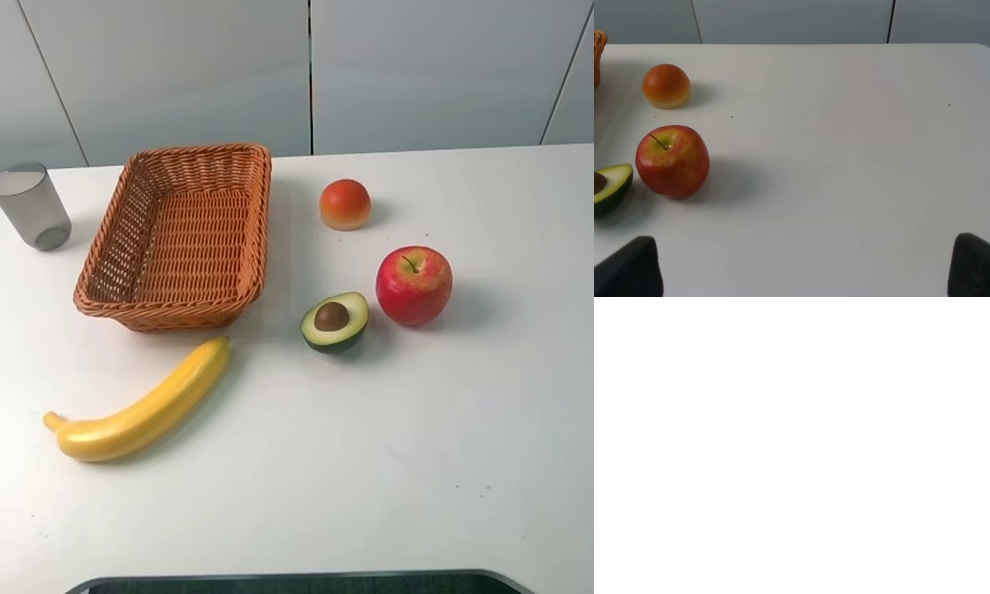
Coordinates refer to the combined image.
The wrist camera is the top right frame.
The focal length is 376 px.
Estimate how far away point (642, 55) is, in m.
0.636
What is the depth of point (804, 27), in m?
0.749
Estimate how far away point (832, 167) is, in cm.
46.5
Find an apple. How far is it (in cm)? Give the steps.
Pixel: (673, 162)
Endpoints: (656, 128), (689, 195)
Apparent size = √((689 − 656)² + (195 − 128)²) = 75 px
Physical size ≈ 8.3 cm
Distance = focal length × physical size ÷ apparent size = 376 × 8.3 ÷ 75 = 41.6 cm
